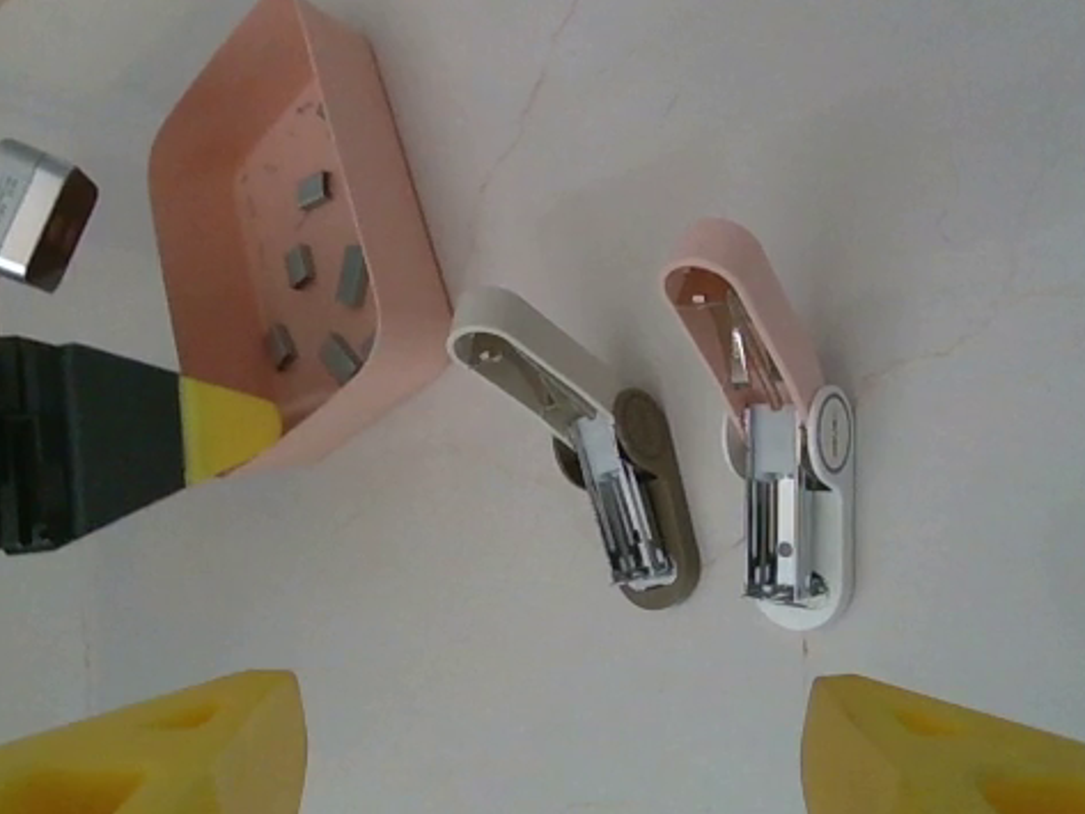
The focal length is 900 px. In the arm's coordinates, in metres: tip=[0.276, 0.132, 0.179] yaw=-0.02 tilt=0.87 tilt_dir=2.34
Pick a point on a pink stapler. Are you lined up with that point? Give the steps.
Pink stapler: pixel (765, 427)
Going straight down, the gripper lands at: (988, 582)
Error right in the picture ≈ -0.048 m
Error up in the picture ≈ 0.039 m
Picture right, in the arm's axes = (cos(yaw), sin(yaw)) = (cos(-0.02), sin(-0.02)) = (1.000, -0.020)
Picture up, in the arm's axes = (-sin(yaw), cos(yaw)) = (0.020, 1.000)
Move = error right × picture right + error up × picture up = -0.048 × (1.000, -0.020) + 0.039 × (0.020, 1.000) = (-0.047, 0.040) m
Goal = tip + move = (0.276, 0.132) + (-0.047, 0.040) = (0.229, 0.172) m
Distance to move = √((-0.047)² + 0.040²) = 0.062 m
Lined up (within 0.02 m)? 0.062 ≥ 0.02, so no
